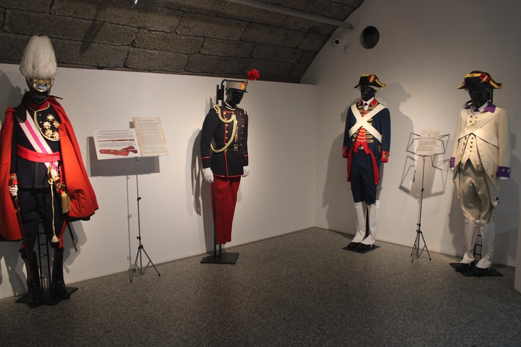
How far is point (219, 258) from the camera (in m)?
3.959
